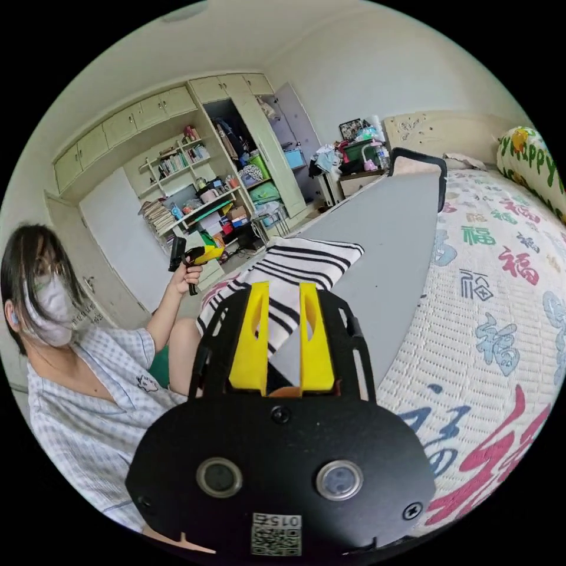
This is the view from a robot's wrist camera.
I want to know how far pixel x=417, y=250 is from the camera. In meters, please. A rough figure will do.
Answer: 0.28 m
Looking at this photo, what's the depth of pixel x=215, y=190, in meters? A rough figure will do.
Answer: 1.88 m
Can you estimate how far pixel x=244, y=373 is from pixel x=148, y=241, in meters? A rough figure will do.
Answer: 2.76 m
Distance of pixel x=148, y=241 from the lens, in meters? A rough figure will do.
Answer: 1.89 m
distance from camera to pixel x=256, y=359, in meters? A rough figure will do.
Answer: 0.07 m
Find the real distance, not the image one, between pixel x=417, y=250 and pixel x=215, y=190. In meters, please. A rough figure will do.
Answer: 2.33 m
